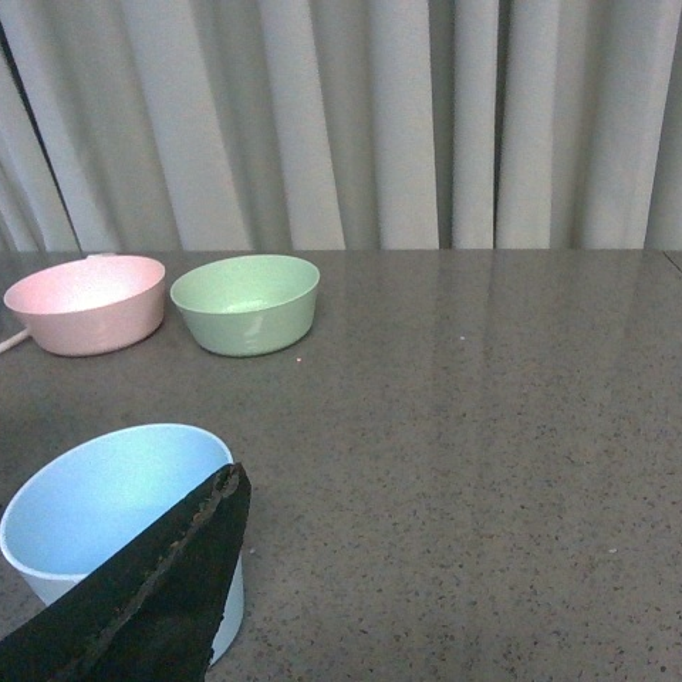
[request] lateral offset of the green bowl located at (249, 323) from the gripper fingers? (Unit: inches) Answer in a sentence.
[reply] I need to move sideways to line up with the green bowl located at (249, 323), and the move is 5.2 inches to the left.
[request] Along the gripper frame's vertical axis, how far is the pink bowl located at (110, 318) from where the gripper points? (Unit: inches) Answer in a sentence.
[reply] The gripper's vertical error to the pink bowl located at (110, 318), expressed in its own frame, is 5.0 inches down.
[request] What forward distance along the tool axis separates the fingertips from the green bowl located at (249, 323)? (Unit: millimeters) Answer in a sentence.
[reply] In the gripper's forward direction, the gap from the tips to the green bowl located at (249, 323) measures 295 millimeters.
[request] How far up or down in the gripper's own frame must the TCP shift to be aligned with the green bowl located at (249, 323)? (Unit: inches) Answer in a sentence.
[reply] The up/down move of the end effector in its own frame that lines it up with the green bowl located at (249, 323) is 4.9 inches down.
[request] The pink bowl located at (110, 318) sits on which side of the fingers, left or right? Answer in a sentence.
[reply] The pink bowl located at (110, 318) lies to the gripper's left.
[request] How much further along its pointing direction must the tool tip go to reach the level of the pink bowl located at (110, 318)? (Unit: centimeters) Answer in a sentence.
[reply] Ignoring sideways offset, the pink bowl located at (110, 318) is ahead of the fingertips along the approach axis by 30.9 centimeters.
